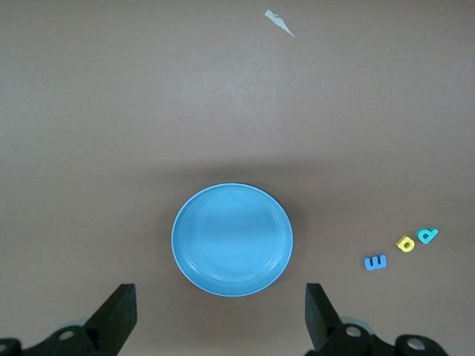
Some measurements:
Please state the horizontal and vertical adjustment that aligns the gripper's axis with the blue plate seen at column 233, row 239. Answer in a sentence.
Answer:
In the gripper frame, pointing the fingers straight at the blue plate seen at column 233, row 239 calls for a shift of 0.1 cm to the left and 6.5 cm down.
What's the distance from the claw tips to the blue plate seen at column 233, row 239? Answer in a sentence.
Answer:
The blue plate seen at column 233, row 239 is located 32.3 cm from the end effector's fingertips.
